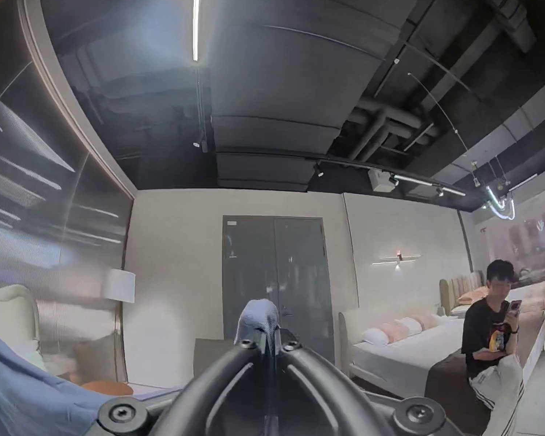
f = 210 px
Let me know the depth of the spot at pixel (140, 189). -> 2.77 m
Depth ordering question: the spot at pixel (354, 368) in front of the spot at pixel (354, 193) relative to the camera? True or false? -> true
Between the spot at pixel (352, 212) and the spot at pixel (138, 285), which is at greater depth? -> the spot at pixel (352, 212)
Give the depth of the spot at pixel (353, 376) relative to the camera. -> 1.95 m
